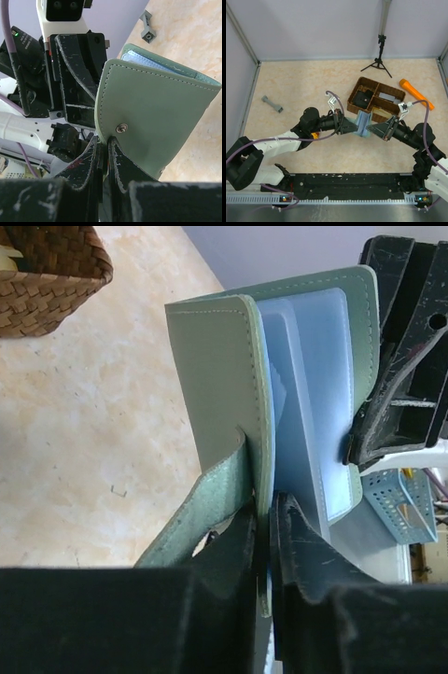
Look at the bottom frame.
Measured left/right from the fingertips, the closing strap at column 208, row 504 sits 1.8 centimetres to the left.
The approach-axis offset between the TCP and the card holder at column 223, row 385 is 1.8 centimetres.
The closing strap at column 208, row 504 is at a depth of 11.3 centimetres.
